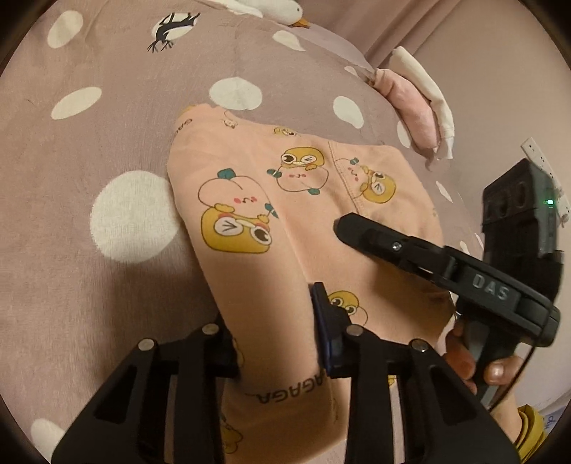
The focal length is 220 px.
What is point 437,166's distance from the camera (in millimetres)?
498

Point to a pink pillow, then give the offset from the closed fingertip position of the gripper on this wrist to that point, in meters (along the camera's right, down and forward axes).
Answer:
(414, 114), offset (0.287, -0.300, 0.242)

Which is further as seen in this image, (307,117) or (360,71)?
(360,71)

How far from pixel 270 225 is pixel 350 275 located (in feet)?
0.17

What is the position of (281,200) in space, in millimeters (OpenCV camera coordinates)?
(-3, -20, 126)

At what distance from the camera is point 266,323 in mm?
73

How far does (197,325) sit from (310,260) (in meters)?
0.07

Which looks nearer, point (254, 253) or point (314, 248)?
point (254, 253)

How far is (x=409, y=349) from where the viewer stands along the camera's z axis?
6.3cm

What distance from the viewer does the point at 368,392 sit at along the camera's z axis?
45 millimetres

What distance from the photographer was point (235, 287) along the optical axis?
0.258 feet

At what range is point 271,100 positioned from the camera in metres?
0.24

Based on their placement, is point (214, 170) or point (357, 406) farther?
point (214, 170)

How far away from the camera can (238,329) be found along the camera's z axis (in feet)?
0.24

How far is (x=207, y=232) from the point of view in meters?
0.09

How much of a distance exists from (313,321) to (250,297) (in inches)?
1.04

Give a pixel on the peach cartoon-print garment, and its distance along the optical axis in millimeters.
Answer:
(256, 257), 85 millimeters

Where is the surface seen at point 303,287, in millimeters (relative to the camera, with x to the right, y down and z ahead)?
(8, 22, 90)

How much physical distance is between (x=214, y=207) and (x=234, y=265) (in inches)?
1.10

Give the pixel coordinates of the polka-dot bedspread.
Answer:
[89,271]
